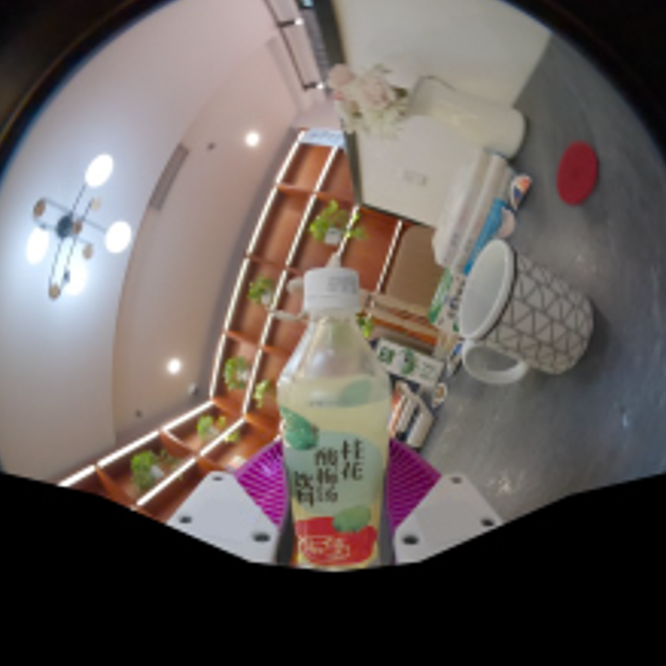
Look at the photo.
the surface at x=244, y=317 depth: 2.74 meters
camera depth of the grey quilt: grey quilt not visible
